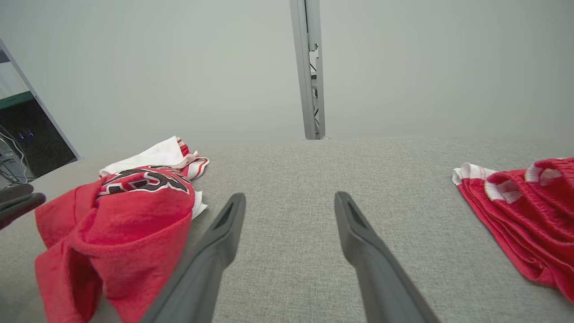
range to the surface at column 383, row 52 (cm) = 55.7
farthest of the surface at column 61, row 291 and the surface at column 330, row 130 = surface at column 330, row 130
the surface at column 212, row 161 distance from viewpoint (cm) = 38.7
range the surface at column 61, row 291 to the surface at column 383, row 52 (cm) = 69.9
est. distance the surface at column 243, row 93 to the surface at column 95, row 110 (cm) = 57.5
the surface at column 281, row 256 distance from lens (cm) = 19.9
depth reading for the surface at column 95, row 110 (cm) = 78.7
